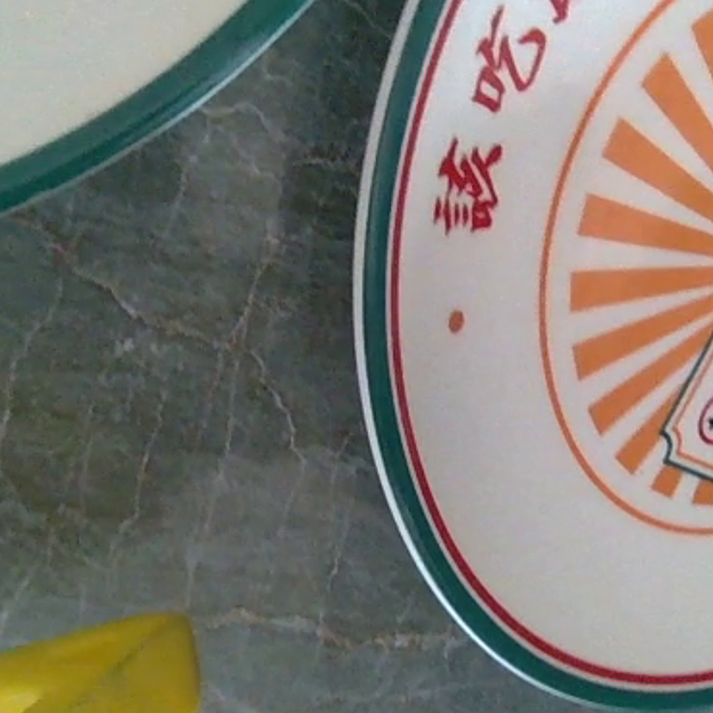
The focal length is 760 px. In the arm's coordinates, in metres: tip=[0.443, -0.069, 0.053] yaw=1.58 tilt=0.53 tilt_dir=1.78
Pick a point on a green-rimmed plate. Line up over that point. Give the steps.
Green-rimmed plate: pixel (54, 27)
Spot straight below the gripper: (365, 522)
Offset right in the picture ≈ -0.033 m
Offset up in the picture ≈ 0.073 m
Picture right, in the arm's axes = (cos(yaw), sin(yaw)) = (cos(1.58), sin(1.58)) = (-0.009, 1.000)
Picture up, in the arm's axes = (-sin(yaw), cos(yaw)) = (-1.000, -0.009)
Move = offset right · picture right + offset up · picture up = -0.033 · (-0.009, 1.000) + 0.073 · (-1.000, -0.009) = (-0.073, -0.034) m
Goal = tip + move = (0.443, -0.069) + (-0.073, -0.034) = (0.370, -0.103) m
Distance to move = √((-0.073)² + (-0.034)²) = 0.081 m
Already lined up (within 0.02 m)? 0.081 ≥ 0.02, so no
